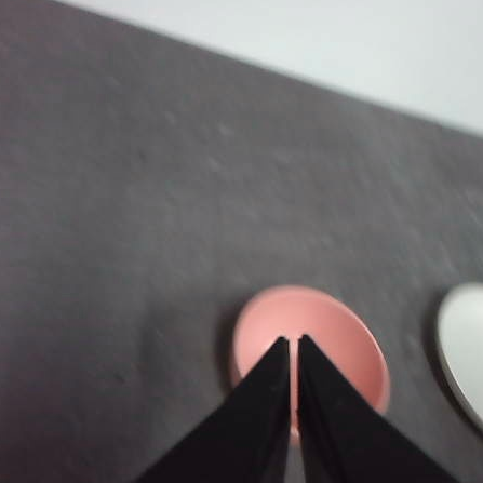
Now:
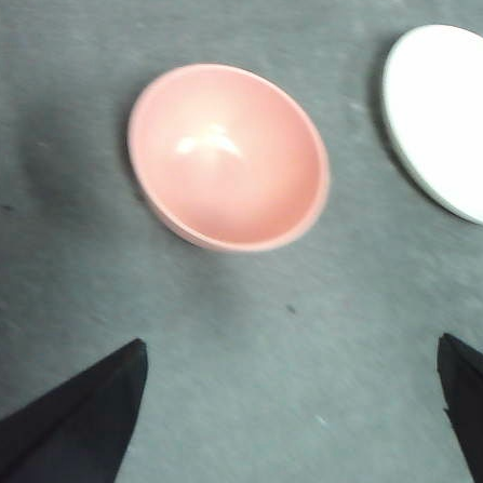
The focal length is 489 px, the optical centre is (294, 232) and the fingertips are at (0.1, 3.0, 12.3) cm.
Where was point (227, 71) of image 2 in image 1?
[316, 296]
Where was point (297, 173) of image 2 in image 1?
[363, 383]
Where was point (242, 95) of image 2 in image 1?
[325, 316]
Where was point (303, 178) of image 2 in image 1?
[367, 388]
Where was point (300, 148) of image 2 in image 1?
[368, 364]
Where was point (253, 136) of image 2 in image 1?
[331, 349]
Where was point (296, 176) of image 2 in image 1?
[362, 386]
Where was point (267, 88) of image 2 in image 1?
[345, 312]
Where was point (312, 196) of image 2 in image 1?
[373, 406]
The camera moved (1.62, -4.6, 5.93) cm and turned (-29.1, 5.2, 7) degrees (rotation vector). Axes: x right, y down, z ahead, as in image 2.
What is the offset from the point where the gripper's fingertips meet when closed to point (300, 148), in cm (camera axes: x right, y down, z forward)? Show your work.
Match in image 1: (368, 364)
Lens distortion: small
Corrected for the turn = (368, 364) rotated by (29.1, -5.2, -7) degrees = (322, 103)
Parallax in y = 103 - 148 = -45 px
Pixels from centre = 103 - 232 = -129 px
Depth = (focal length × move down - pixels from centre × move ahead) / parallax = (489 × (-4.6) - (-129) × 5.93) / (-45) = (-2249.4 - (-764.97)) / (-45) = -1484.43 / (-45) = 33.0 cm
Right of the camera = (x - centre x) × depth / focal length = (300 - 294) × 33.0 / 489 = 0.4 cm
Down from the camera = (y - centre y) × depth / focal length = (148 - 232) × 33.0 / 489 = -5.7 cm
Offset = (right, down, depth) - fingertips = (0.4, -5.7, 33.0) - (0.1, 3.0, 12.3) = (0.3, -8.7, 20.7) cm
Would the fingertips close on that exact spot? no
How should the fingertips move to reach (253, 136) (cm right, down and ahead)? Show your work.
Match in image 1: (331, 349)
Lens distortion: small
Corrected for the turn = (331, 349) rotated by (29.1, -5.2, -7) degrees = (284, 93)
Parallax in y = 93 - 136 = -43 px
Pixels from centre = 93 - 232 = -139 px
Depth = (focal length × move down - pixels from centre × move ahead) / parallax = (489 × (-4.6) - (-139) × 5.93) / (-43) = (-2249.4 - (-824.27)) / (-43) = -1425.13 / (-43) = 33.1 cm
Right of the camera = (x - centre x) × depth / focal length = (253 - 294) × 33.1 / 489 = -2.8 cm
Down from the camera = (y - centre y) × depth / focal length = (136 - 232) × 33.1 / 489 = -6.5 cm
Offset = (right, down, depth) - fingertips = (-2.8, -6.5, 33.1) - (0.1, 3.0, 12.3) = (-2.9, -9.5, 20.8) cm
Would the fingertips close on that exact spot? no
